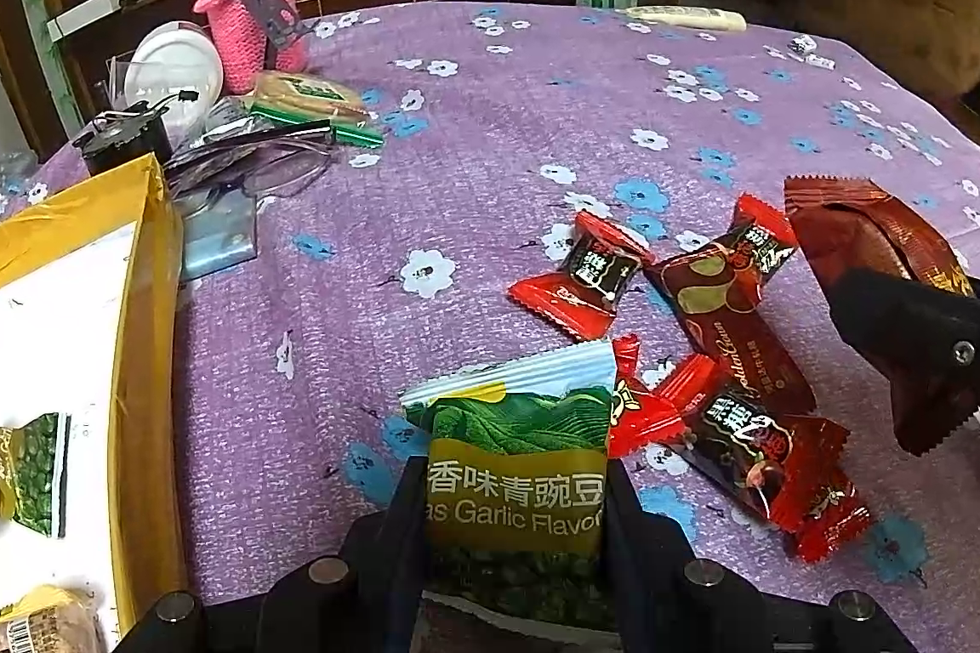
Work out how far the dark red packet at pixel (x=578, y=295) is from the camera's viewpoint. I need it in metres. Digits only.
0.190
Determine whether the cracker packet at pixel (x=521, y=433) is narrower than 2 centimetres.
No.
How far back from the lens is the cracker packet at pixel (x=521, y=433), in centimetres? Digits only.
11.3
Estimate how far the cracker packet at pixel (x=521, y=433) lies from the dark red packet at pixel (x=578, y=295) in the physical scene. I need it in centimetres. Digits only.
8.7
